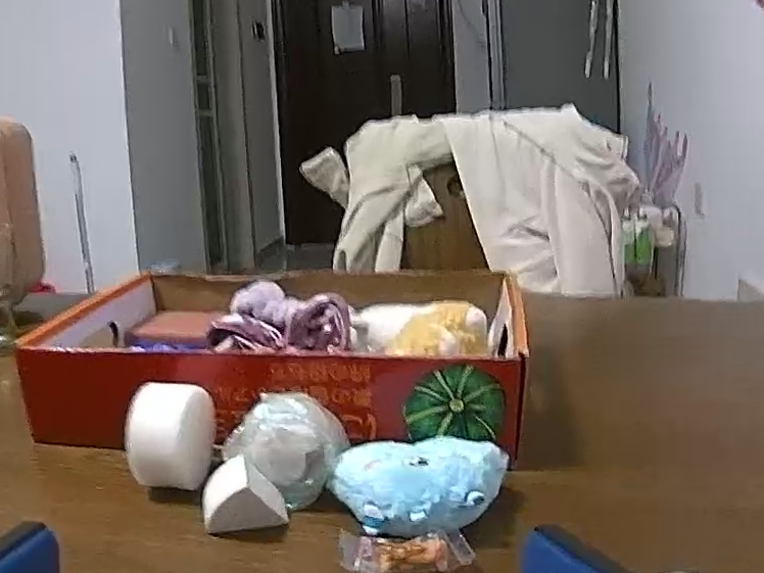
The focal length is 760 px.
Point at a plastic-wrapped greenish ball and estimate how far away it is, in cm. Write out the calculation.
Pixel: (288, 449)
Edge pixels: (249, 413), (330, 473)
Apparent size = sqrt((330 - 249)^2 + (473 - 413)^2) = 101 px
Actual size: about 5.4 cm
Depth = focal length * actual size / apparent size = 760 * 5.4 / 101 = 40.6 cm
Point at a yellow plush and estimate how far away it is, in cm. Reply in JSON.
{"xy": [436, 322], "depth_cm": 54.1}
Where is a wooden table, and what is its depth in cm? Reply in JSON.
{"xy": [702, 434], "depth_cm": 45.5}
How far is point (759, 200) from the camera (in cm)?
138.0
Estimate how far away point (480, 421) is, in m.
0.425
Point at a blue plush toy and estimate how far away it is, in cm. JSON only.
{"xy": [421, 485], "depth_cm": 35.5}
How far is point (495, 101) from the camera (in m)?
3.020
